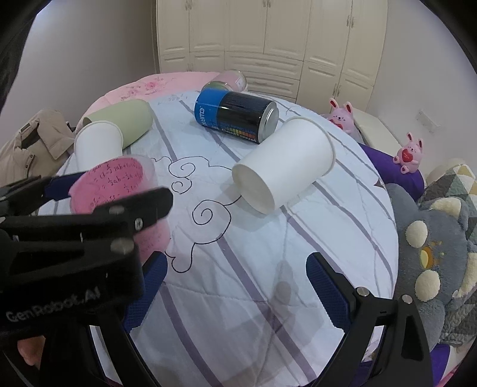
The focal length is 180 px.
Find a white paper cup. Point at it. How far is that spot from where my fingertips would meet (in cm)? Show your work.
Where the fingertips would meet: at (237, 254), depth ≈ 12.9 cm
White paper cup: at (298, 153), depth ≈ 14.5 cm
Ahead = object depth - fingertip depth = 14.5 - 12.9 = 1.6 cm
Right of the fingertips ≈ 5.2 cm
Down from the fingertips ≈ -7.9 cm
Distance = sqrt(ahead^2 + right^2 + down^2) = sqrt(1.6^2 + 5.2^2 + (-7.9)^2) = 9.6 cm
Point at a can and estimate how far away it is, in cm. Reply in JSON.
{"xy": [249, 117], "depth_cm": 21.1}
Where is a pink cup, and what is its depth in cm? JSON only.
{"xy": [123, 176], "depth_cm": 10.9}
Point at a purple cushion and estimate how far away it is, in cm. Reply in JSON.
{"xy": [390, 171], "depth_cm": 48.8}
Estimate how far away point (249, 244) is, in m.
0.15
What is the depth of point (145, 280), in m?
0.08
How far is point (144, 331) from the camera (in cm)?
9.6
